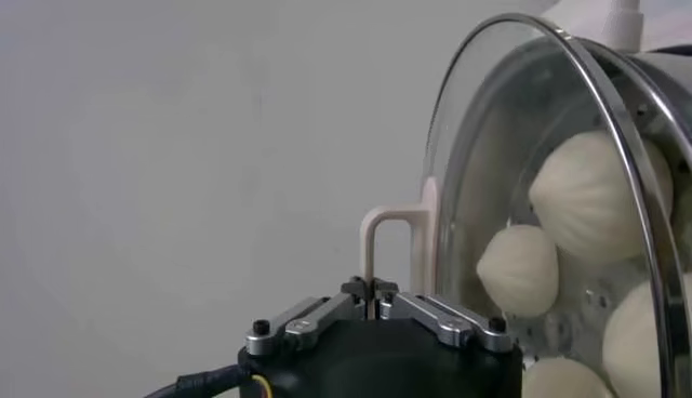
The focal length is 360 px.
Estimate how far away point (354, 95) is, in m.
0.548
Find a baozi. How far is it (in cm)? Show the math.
Position in the image: (517, 263)
Endpoints: (517, 225), (517, 314)
Apparent size = 314 − 225 = 89 px
Physical size ≈ 7.1 cm
Depth = focal length × physical size / apparent size = 360 × 7.1 / 89 = 28.7 cm
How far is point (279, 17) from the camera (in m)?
0.534
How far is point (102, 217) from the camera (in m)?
0.563
